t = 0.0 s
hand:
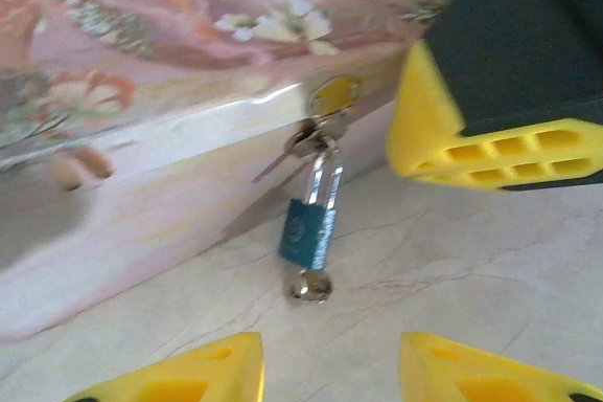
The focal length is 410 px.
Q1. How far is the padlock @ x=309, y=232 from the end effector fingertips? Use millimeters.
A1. The gap is 72 mm.

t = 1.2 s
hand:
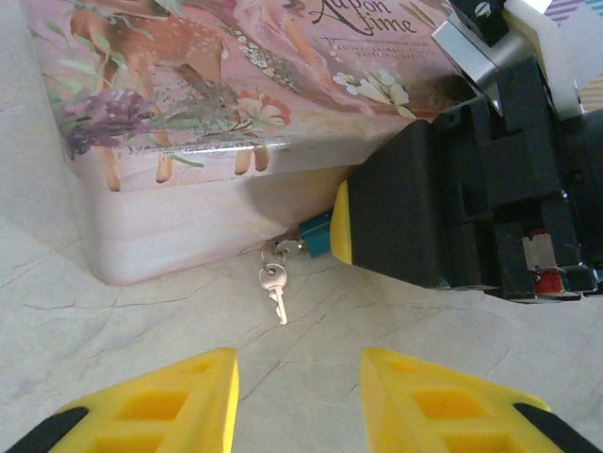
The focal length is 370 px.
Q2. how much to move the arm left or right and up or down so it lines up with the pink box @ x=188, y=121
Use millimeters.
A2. Jog 32 mm to the left and 53 mm up.

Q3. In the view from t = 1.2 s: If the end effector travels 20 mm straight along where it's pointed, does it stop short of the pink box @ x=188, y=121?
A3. Yes

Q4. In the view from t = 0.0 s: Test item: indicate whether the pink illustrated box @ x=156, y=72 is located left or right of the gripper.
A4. The pink illustrated box @ x=156, y=72? left.

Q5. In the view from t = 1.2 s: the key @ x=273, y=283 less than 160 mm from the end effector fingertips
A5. Yes

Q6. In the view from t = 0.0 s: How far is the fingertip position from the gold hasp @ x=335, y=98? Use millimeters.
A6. About 79 mm.

